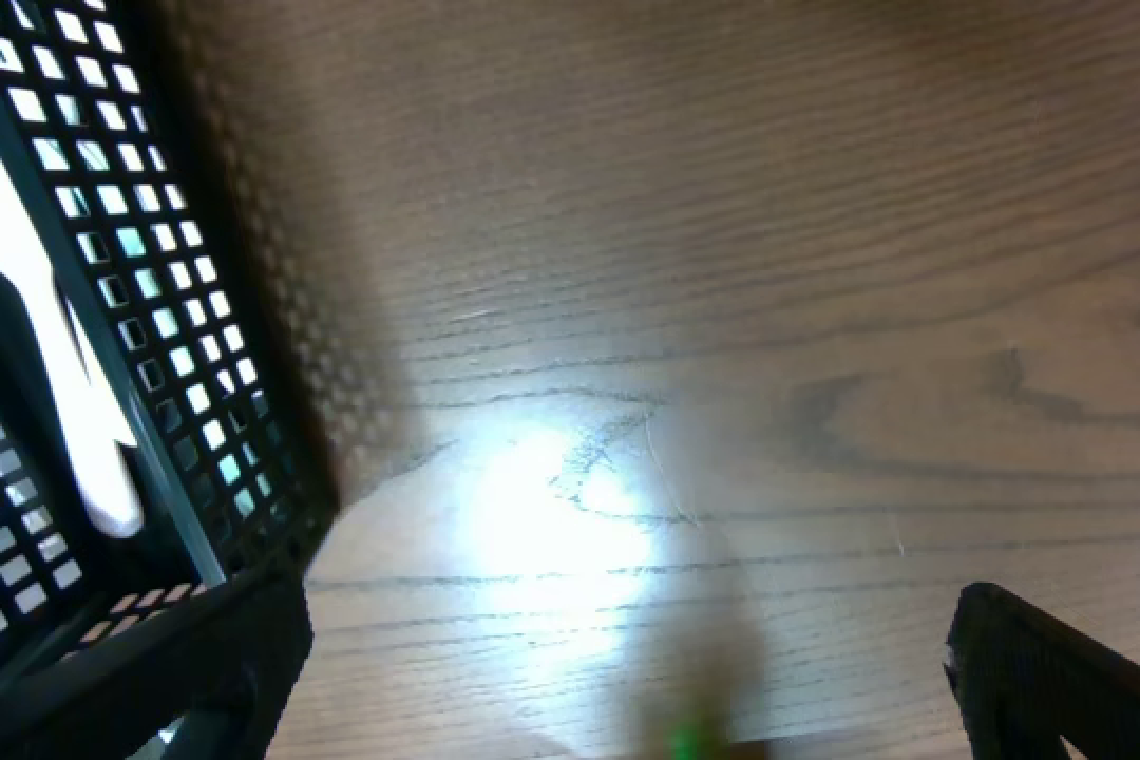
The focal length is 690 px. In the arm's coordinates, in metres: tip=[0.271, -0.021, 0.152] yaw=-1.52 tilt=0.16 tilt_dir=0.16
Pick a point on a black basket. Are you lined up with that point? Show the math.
Black basket: at (68, 91)
Where the gripper would land: (633, 352)
Error right in the picture ≈ -0.154 m
Error up in the picture ≈ 0.084 m
Picture right, in the arm's axes = (cos(yaw), sin(yaw)) = (cos(-1.52), sin(-1.52)) = (0.051, -0.999)
Picture up, in the arm's axes = (-sin(yaw), cos(yaw)) = (0.999, 0.051)
Move = error right * picture right + error up * picture up = -0.154 * (0.051, -0.999) + 0.084 * (0.999, 0.051) = (0.076, 0.158) m
Goal = tip + move = (0.271, -0.021) + (0.076, 0.158) = (0.347, 0.137) m
Length of the move = sqrt(0.076^2 + 0.158^2) = 0.175 m
Lined up (within 0.02 m)? 0.175 >= 0.02, so no
